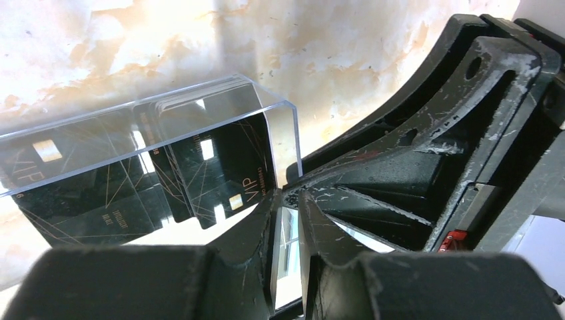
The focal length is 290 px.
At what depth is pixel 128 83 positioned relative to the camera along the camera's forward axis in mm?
155

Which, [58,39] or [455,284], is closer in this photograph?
[455,284]

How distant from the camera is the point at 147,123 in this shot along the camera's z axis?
14.7 centimetres

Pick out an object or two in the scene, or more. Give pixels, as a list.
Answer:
- clear plastic box [200, 100]

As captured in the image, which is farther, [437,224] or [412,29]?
[412,29]

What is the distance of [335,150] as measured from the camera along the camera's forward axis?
0.161 m

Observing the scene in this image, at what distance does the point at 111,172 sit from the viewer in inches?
6.43

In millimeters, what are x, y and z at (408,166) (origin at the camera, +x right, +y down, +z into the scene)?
(55, 3, 132)

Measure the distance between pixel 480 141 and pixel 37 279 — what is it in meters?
0.120

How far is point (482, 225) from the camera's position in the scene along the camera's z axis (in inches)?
4.91

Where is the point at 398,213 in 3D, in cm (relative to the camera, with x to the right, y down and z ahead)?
(5.8, 2.7, 14.8)

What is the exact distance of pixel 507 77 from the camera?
8.8cm

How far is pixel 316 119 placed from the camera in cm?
22.7

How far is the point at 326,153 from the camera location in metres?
0.163

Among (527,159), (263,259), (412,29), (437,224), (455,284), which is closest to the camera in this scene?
(455,284)

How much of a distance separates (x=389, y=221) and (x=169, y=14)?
16.0 centimetres

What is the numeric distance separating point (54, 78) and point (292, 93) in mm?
135

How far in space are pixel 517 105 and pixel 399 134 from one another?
0.136ft
